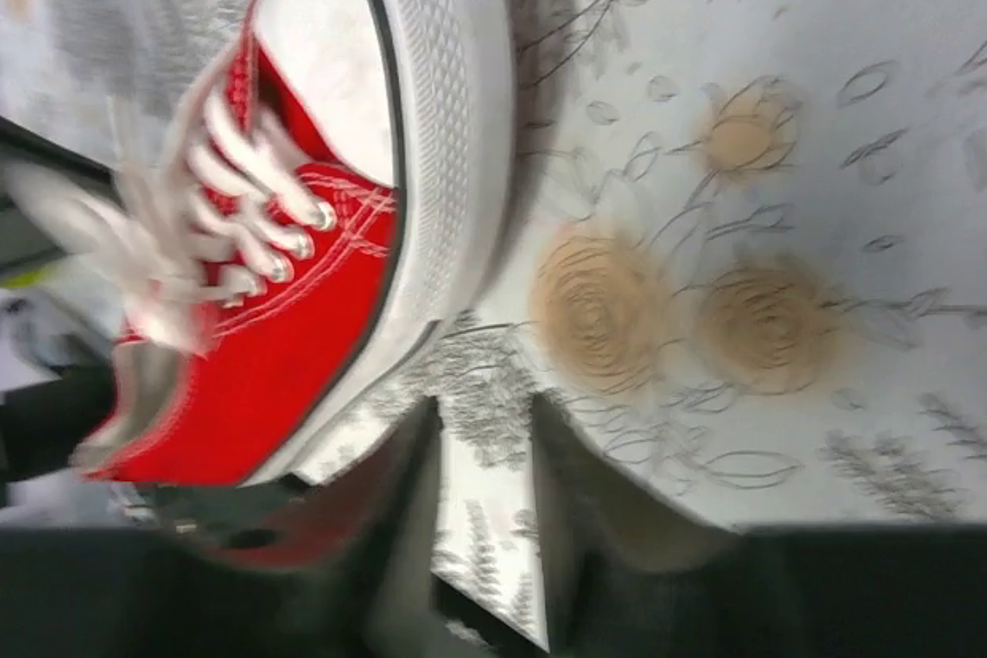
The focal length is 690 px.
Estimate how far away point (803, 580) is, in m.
0.032
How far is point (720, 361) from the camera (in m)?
0.146
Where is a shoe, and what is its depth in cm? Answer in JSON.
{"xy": [296, 248], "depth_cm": 18.0}
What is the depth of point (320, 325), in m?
0.187
